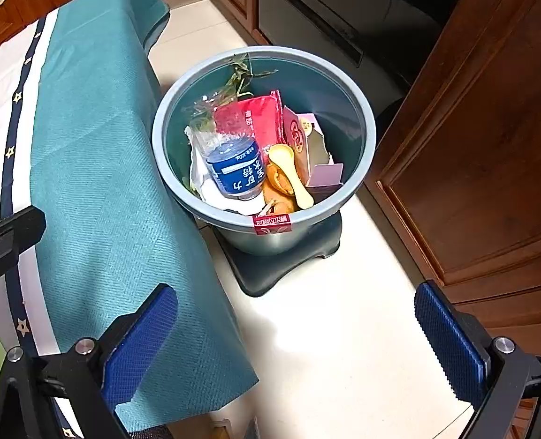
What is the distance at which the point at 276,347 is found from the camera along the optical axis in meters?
0.61

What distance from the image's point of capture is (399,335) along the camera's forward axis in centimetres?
61.1

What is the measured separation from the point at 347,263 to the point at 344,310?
116 mm

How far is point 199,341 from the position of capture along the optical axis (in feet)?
0.54

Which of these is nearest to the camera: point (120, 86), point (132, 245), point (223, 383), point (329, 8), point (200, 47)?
point (223, 383)

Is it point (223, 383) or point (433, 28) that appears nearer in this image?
point (223, 383)

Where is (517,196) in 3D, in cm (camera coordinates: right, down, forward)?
(32.1, -2.7, 27.5)

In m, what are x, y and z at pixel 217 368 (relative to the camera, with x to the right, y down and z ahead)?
(-0.034, 0.093, 0.162)

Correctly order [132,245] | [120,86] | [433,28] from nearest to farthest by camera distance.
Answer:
1. [132,245]
2. [120,86]
3. [433,28]

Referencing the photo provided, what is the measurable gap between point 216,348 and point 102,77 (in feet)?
0.90

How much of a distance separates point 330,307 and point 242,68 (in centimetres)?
53.2

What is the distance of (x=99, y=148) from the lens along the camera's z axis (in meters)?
0.21

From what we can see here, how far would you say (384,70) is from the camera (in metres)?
0.41

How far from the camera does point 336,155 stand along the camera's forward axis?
1.210ft

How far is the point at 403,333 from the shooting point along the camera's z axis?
0.61 m

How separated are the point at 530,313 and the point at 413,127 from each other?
1.227 feet

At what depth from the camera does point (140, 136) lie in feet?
0.71

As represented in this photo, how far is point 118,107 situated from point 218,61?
149 millimetres

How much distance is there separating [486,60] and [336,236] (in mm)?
451

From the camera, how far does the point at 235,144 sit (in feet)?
1.08

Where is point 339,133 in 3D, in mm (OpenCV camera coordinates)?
(88, -110, 351)

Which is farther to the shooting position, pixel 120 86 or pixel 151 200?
pixel 120 86

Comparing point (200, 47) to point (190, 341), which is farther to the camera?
point (200, 47)
